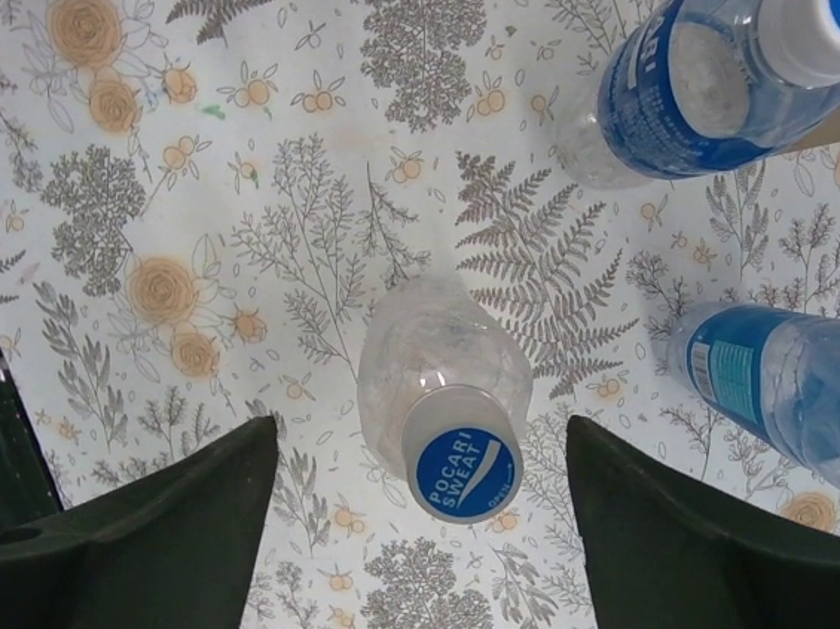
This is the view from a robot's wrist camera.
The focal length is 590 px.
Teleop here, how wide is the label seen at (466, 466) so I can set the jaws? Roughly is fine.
Looks like 2 cm.
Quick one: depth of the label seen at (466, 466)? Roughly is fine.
About 14 cm.
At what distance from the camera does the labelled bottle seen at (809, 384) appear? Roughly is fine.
The depth is 22 cm.
